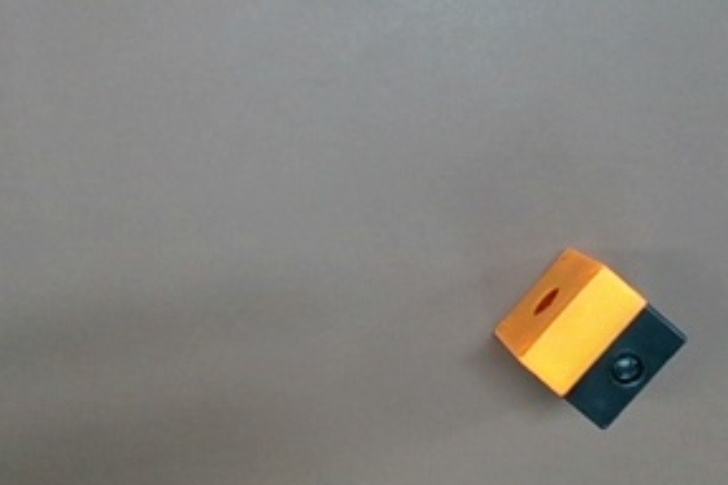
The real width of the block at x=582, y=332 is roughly 0.09m.
